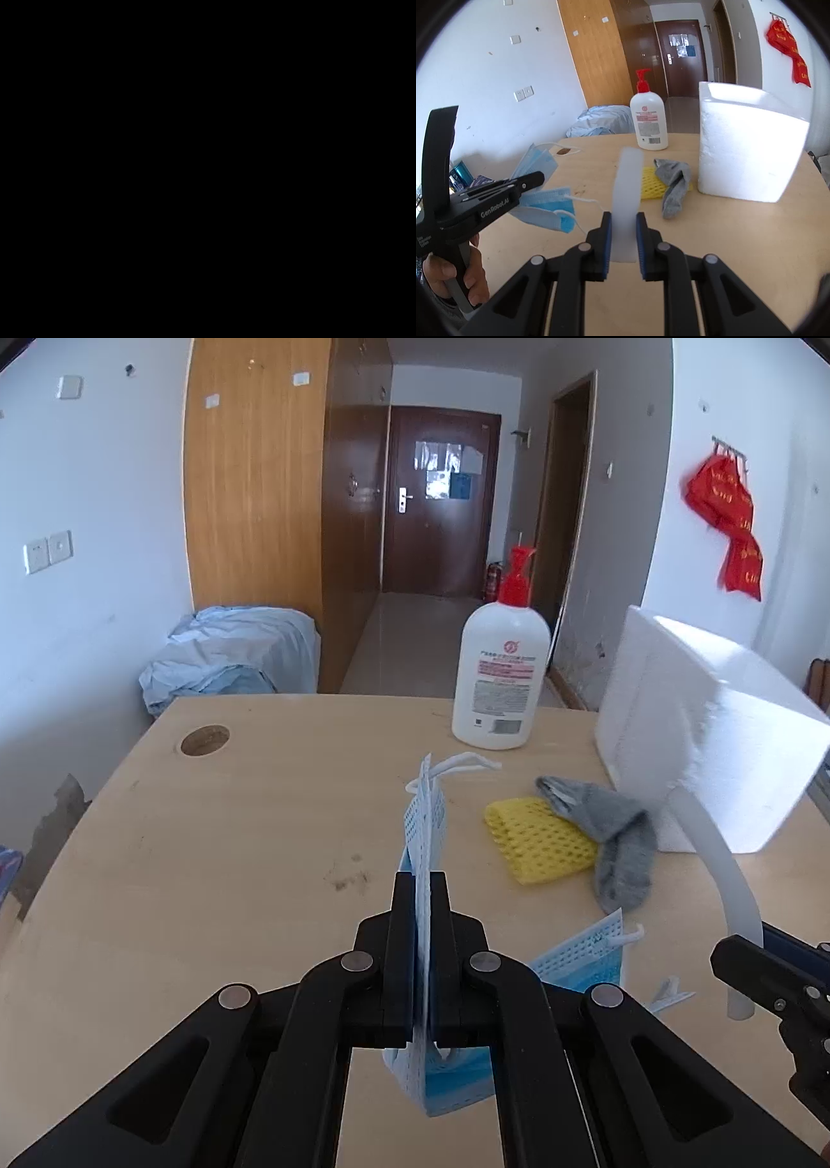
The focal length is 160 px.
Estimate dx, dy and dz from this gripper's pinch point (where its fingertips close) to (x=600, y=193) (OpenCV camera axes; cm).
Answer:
(-4.7, -0.1, 18.0)

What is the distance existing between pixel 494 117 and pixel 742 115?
1225mm

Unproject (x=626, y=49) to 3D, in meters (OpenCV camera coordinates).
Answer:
(0.032, -1.243, 1.186)

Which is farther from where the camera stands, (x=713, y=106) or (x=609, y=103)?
(x=609, y=103)

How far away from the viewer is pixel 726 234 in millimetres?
182

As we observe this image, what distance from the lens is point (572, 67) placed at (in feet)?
4.389

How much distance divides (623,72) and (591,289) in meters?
1.598

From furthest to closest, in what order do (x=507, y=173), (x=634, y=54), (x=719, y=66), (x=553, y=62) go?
(x=719, y=66) > (x=634, y=54) > (x=553, y=62) > (x=507, y=173)

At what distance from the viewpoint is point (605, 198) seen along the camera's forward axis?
29.6 cm

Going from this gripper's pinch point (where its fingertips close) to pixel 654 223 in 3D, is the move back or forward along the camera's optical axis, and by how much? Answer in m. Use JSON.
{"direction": "forward", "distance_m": 0.103}

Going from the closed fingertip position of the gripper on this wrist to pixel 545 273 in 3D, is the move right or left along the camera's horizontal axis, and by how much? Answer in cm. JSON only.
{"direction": "left", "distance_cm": 3.8}

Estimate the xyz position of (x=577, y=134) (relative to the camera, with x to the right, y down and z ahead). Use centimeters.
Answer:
(-41.2, -37.7, 134.8)

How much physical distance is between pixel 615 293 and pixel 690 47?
401.0 cm

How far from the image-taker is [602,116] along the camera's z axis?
1.416m

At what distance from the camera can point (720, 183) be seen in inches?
8.53

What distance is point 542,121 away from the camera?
1.152 metres

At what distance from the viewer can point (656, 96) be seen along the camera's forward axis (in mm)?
304

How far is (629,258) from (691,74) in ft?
12.902

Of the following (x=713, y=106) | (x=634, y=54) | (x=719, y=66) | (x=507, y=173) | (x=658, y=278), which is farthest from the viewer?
(x=719, y=66)

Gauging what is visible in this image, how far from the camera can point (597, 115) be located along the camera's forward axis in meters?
1.472

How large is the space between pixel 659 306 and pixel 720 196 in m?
0.197

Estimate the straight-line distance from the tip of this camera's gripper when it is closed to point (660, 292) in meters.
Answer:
0.115

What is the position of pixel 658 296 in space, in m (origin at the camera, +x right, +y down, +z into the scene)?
(0.042, 0.144, 0.146)

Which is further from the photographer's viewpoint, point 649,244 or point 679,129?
point 679,129

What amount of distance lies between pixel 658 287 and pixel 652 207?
13.2 centimetres

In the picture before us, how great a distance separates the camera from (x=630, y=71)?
130.2 centimetres
